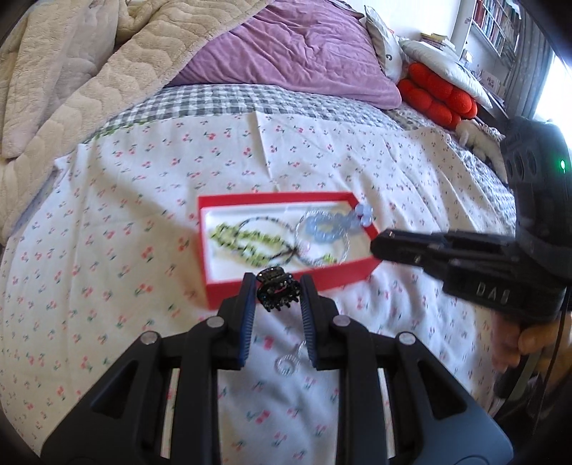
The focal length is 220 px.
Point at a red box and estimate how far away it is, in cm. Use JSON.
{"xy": [332, 277], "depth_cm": 19.9}
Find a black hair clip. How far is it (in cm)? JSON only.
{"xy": [279, 289], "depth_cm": 11.3}
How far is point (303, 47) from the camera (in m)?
0.494
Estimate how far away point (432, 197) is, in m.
0.365
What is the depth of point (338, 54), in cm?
52.9
